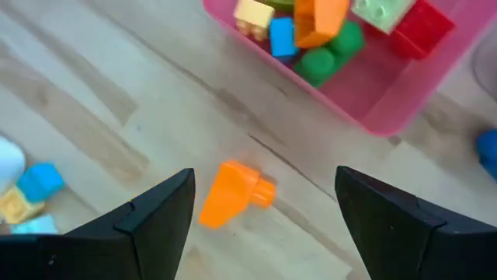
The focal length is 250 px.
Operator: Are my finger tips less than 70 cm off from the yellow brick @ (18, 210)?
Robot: Yes.
